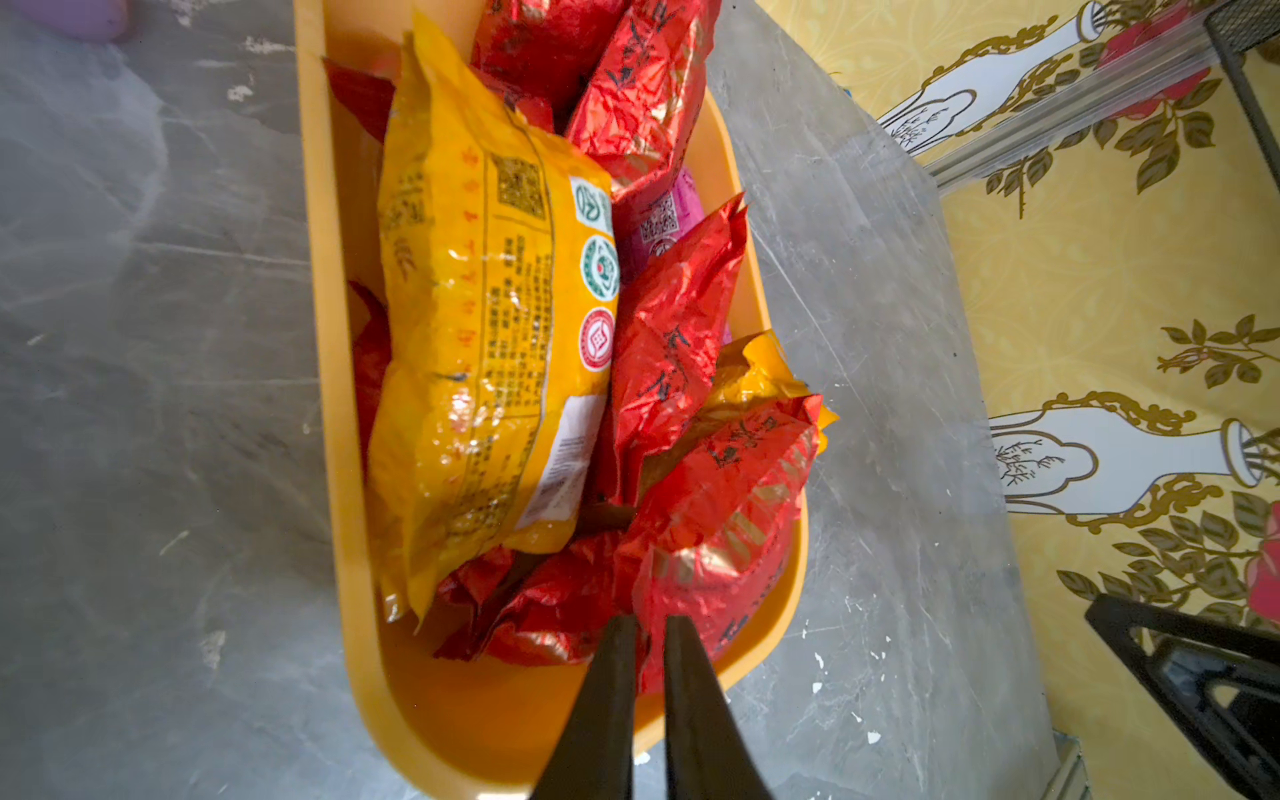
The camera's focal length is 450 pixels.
- What's the depth to the red tea bag at column 673, row 309? A rough figure will do.
- ~13 centimetres.
- Length of the red tea bag at column 673, row 309 (longest side)? A rough figure will do.
- ~8 centimetres.
